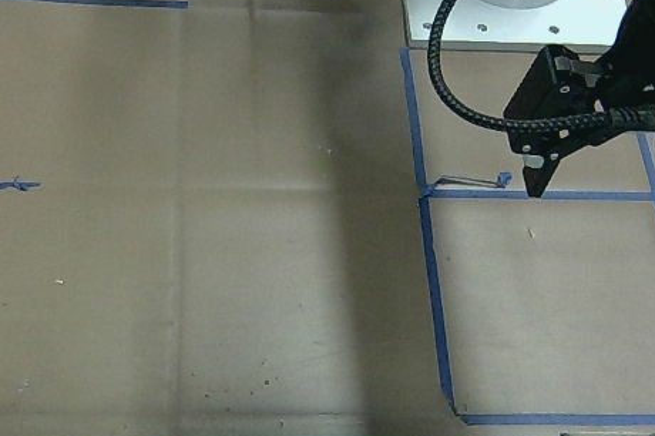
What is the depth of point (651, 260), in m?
0.958
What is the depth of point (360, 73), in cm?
105.2
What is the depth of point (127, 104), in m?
1.016
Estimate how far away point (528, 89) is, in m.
0.531
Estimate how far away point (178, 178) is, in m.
0.977
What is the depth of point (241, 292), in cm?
91.6
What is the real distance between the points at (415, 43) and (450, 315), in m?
0.333
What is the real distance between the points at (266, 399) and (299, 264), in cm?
14.2
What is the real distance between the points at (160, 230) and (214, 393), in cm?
17.6
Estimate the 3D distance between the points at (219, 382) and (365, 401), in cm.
12.9
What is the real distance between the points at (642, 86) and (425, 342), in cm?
43.0
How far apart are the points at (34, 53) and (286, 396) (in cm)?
46.2
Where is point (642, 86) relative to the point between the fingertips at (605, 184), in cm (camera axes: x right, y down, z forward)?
-1.3, -4.2, -9.1
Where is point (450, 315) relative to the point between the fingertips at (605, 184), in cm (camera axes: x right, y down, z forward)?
-3.1, 9.3, 31.7
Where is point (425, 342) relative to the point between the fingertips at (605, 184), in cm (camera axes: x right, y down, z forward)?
-5.6, 11.7, 30.7
